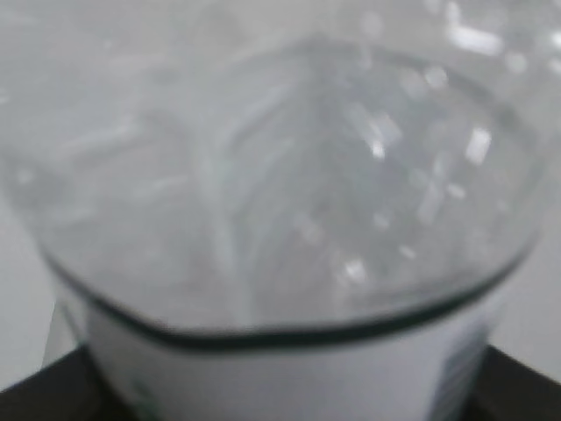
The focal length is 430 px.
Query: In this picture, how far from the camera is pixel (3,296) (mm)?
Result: 322 mm
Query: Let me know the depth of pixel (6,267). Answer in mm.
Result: 325 mm
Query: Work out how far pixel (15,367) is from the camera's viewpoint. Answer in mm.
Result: 330 mm
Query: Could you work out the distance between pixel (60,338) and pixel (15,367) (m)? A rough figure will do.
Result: 0.04 m
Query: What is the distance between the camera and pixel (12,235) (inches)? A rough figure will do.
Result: 13 in
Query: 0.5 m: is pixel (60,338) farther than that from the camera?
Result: No
